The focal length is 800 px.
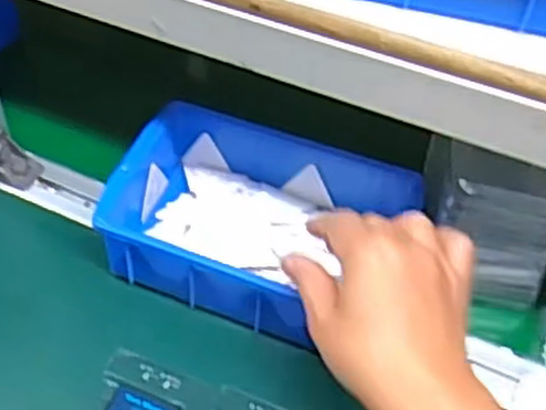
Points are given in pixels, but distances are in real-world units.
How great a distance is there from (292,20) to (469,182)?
0.190m

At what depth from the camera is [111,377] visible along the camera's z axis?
1.728 ft

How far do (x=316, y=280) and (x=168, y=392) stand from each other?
14.2 centimetres

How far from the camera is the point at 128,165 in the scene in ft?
1.846

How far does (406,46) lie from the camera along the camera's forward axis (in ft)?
1.350

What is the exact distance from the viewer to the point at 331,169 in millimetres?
597

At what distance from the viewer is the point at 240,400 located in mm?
517

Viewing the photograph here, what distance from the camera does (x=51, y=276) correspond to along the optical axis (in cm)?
58.7

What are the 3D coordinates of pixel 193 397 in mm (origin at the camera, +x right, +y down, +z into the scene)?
(-52, 123, 517)

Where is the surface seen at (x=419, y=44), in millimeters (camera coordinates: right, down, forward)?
(73, -82, 410)

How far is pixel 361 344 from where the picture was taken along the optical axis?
0.406m

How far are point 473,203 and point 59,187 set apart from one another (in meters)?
0.317

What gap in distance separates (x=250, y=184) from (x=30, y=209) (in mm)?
177

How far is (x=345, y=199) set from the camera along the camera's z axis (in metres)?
0.592

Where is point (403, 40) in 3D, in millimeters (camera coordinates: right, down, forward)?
(66, -84, 411)

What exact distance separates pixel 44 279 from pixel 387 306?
0.290m

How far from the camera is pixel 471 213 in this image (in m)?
0.551

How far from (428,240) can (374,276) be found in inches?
2.28
